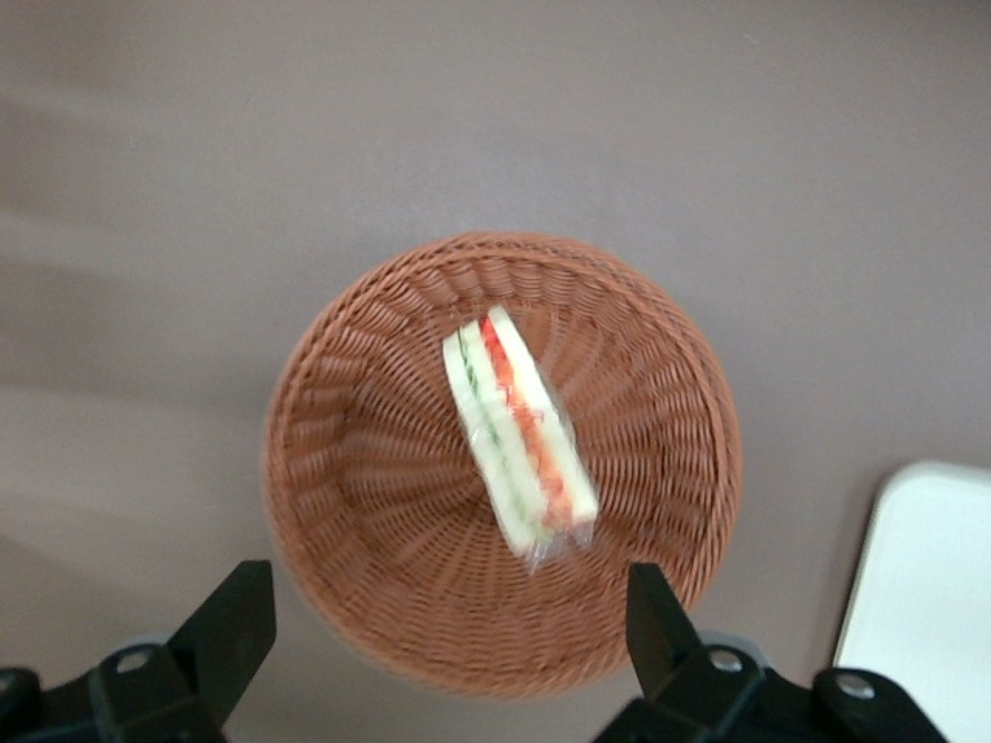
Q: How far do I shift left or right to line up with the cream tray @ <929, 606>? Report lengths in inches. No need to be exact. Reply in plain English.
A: With respect to the gripper tips, the lateral displacement of the cream tray @ <929, 606> is 13 in right.
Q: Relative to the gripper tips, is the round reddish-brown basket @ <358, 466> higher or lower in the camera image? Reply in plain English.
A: The round reddish-brown basket @ <358, 466> is higher in the camera image.
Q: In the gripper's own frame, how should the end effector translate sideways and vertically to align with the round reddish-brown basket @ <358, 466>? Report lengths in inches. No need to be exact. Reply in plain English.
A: To center the round reddish-brown basket @ <358, 466> on the tool axis, the gripper moves 3 in left and 2 in down.
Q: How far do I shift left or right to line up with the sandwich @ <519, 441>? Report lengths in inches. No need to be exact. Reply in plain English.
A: With respect to the gripper tips, the lateral displacement of the sandwich @ <519, 441> is 1 in right.
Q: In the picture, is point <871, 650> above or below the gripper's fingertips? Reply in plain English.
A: In the picture, point <871, 650> is below the gripper's fingertips.
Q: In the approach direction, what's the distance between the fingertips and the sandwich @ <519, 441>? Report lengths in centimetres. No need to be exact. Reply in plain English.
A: To be level with the sandwich @ <519, 441>, the gripper must still advance 16 cm.
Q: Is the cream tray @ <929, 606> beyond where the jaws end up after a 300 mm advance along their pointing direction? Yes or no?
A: no
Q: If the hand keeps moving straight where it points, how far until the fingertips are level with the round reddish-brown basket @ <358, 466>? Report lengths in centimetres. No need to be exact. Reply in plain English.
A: Projected onto the approach axis, the distance from the fingertips to the round reddish-brown basket @ <358, 466> comes to 24 cm.
